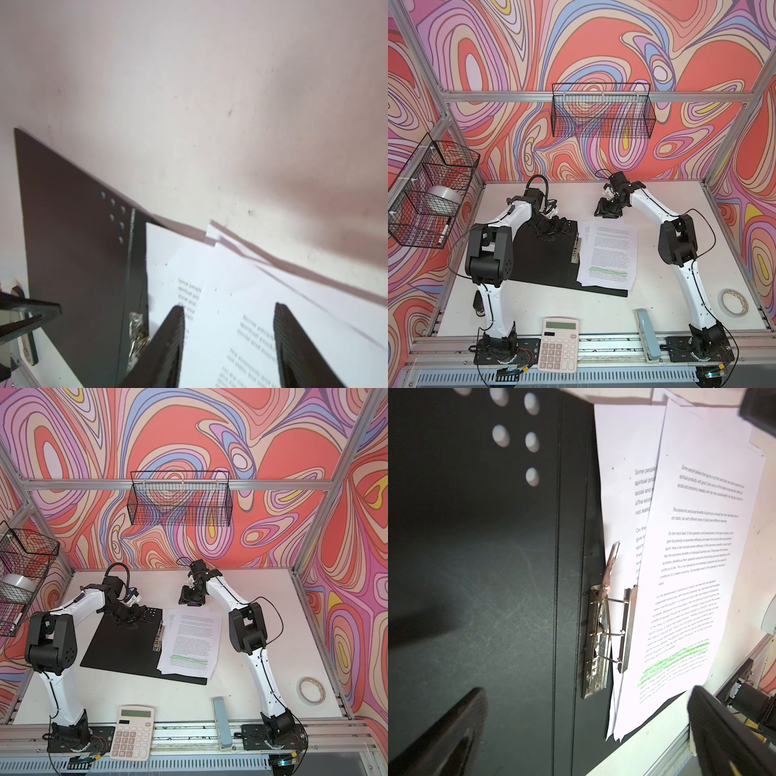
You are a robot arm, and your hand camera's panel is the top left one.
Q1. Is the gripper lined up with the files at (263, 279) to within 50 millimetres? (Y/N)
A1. Y

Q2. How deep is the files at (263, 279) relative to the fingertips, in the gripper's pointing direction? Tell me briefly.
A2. 34 millimetres from the fingertips.

